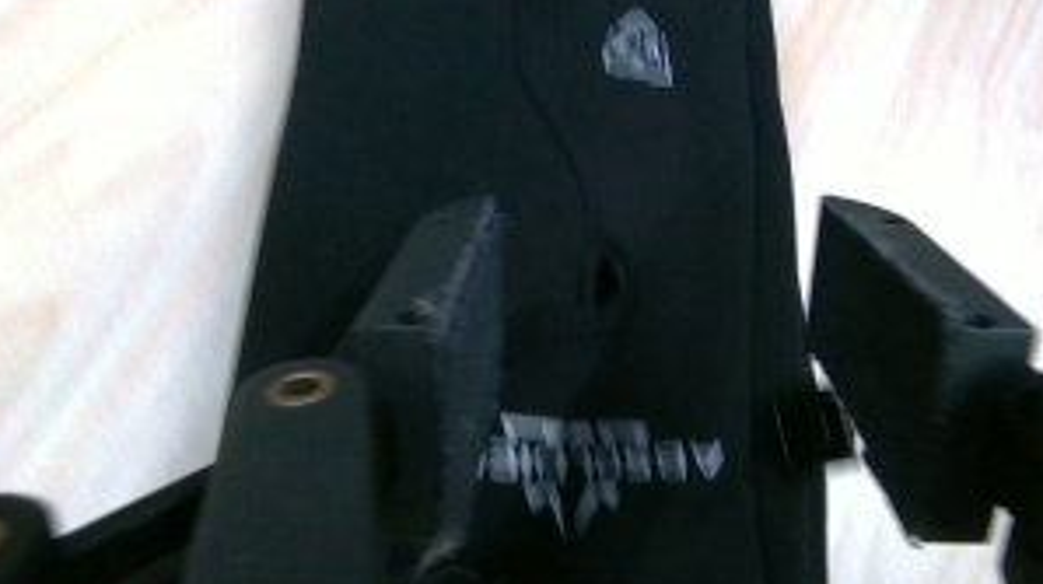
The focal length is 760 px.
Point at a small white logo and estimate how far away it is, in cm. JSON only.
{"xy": [635, 47], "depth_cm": 17.5}
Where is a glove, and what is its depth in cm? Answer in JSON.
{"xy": [537, 54], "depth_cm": 17.1}
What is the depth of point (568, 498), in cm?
12.2
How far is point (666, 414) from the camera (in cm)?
13.3
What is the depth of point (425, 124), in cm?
16.1
